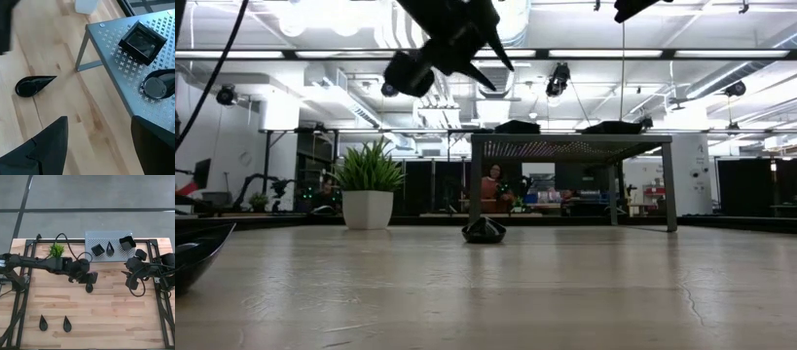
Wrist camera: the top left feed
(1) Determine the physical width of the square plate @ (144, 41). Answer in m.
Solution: I'd put it at 0.064 m.
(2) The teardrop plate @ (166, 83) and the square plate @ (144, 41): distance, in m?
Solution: That's roughly 0.081 m.
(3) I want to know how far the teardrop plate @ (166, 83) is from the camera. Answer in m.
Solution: It's about 0.291 m away.
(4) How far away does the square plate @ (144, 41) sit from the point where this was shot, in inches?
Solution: Somewhere near 12.0 in.
